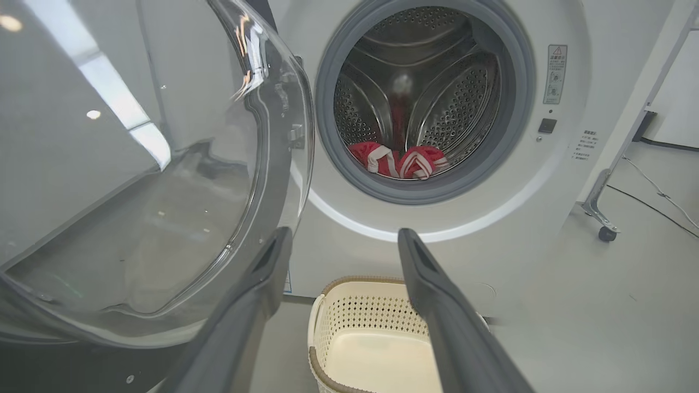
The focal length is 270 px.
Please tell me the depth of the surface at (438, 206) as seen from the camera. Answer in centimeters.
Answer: I'd estimate 48.5 centimeters.
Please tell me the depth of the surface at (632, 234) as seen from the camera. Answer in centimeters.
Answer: I'd estimate 104.7 centimeters.
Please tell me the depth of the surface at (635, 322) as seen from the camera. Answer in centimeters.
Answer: I'd estimate 66.3 centimeters.
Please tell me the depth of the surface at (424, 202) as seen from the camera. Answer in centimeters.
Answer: I'd estimate 48.0 centimeters.
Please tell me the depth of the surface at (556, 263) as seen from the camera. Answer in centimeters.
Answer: I'd estimate 85.5 centimeters.
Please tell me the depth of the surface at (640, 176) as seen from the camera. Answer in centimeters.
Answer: I'd estimate 162.7 centimeters.
